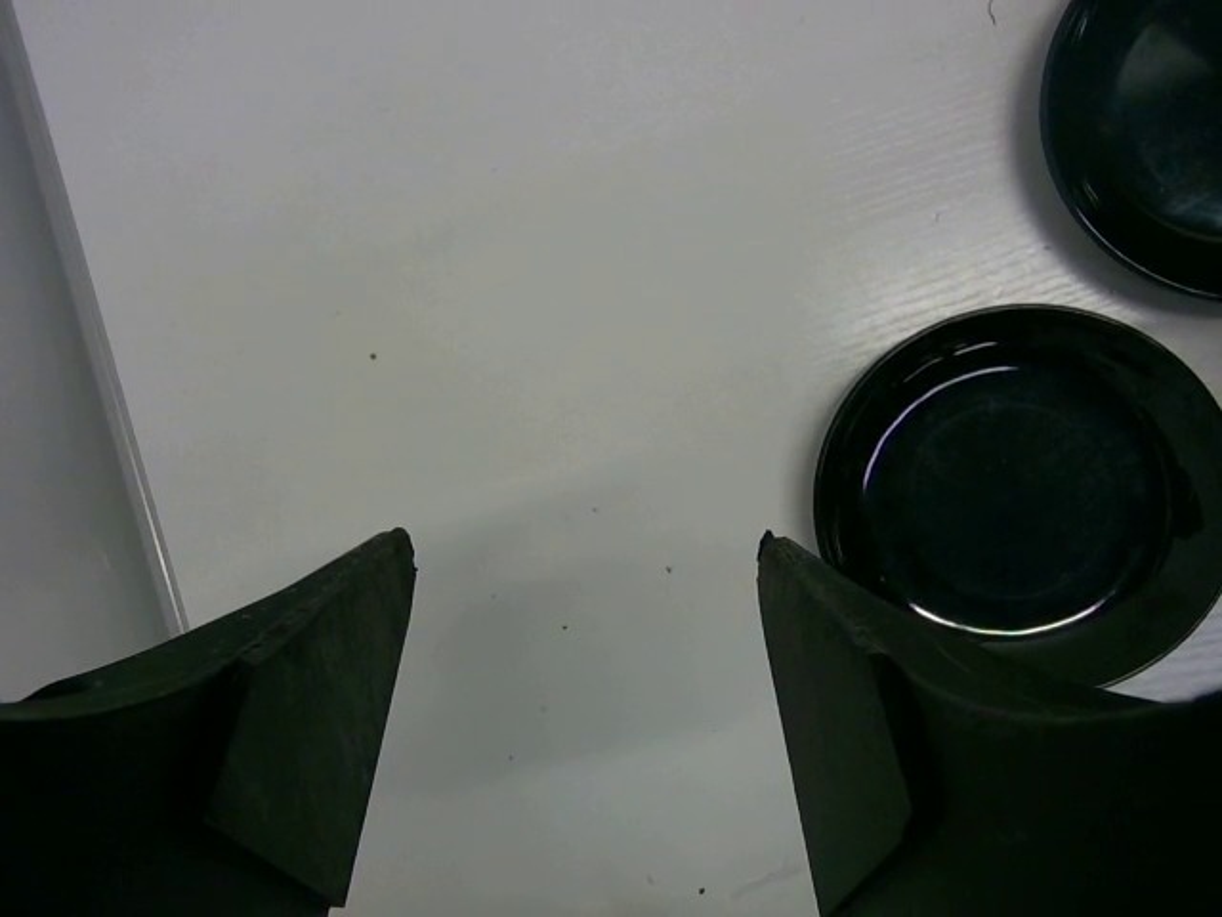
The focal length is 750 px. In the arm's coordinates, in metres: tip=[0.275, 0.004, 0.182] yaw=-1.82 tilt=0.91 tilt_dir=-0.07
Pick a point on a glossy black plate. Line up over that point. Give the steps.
Glossy black plate: pixel (1020, 478)
Where the gripper would land: (692, 510)
Gap right in the picture: about 0.130 m
Gap up in the picture: about 0.013 m
Picture right, in the arm's axes = (cos(yaw), sin(yaw)) = (cos(-1.82), sin(-1.82)) = (-0.247, -0.969)
Picture up, in the arm's axes = (-sin(yaw), cos(yaw)) = (0.969, -0.247)
Move = gap right * picture right + gap up * picture up = 0.130 * (-0.247, -0.969) + 0.013 * (0.969, -0.247) = (-0.020, -0.129) m
Goal = tip + move = (0.275, 0.004) + (-0.020, -0.129) = (0.255, -0.125) m
Distance to move = sqrt((-0.020)^2 + (-0.129)^2) = 0.131 m
Lined up already (within 0.02 m)? 0.131 >= 0.02, so no
